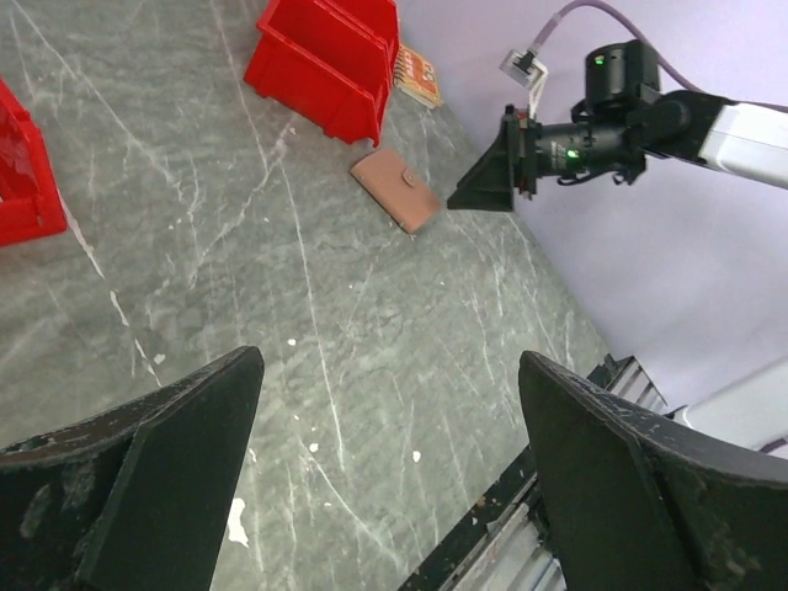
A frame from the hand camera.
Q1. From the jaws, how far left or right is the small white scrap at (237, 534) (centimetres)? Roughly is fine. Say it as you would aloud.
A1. Left: eleven centimetres.

